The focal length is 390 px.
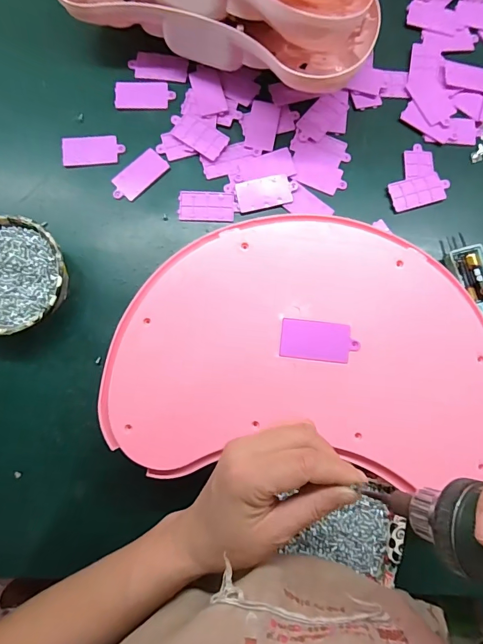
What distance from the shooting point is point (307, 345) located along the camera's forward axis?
1.119 feet

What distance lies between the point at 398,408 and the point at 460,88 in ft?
1.272

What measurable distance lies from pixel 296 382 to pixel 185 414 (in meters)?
0.100

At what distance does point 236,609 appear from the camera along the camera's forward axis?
0.755 feet

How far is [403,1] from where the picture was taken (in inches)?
19.10

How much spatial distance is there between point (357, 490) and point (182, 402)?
161mm

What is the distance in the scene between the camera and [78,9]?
0.405m

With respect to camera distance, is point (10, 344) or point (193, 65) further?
point (193, 65)

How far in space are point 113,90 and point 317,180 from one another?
0.852ft

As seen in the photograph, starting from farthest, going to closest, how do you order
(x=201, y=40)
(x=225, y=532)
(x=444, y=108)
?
(x=444, y=108) → (x=201, y=40) → (x=225, y=532)

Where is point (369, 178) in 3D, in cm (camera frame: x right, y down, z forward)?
(14.6, -16.4, 44.8)

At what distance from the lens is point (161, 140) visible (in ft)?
1.453

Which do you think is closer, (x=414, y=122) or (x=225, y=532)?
(x=225, y=532)

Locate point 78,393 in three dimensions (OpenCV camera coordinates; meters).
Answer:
(-0.169, 0.074, 0.406)

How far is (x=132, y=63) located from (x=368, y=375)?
1.434 ft

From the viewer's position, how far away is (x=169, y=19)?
40.1 cm

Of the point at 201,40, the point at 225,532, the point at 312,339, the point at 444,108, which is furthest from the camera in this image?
the point at 444,108

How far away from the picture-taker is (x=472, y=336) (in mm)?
349

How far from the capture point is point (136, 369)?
1.112ft

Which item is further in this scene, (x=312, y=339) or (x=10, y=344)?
(x=10, y=344)

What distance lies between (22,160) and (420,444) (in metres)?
0.503

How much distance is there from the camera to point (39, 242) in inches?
15.21

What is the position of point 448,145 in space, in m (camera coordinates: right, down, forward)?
(0.242, -0.205, 0.457)
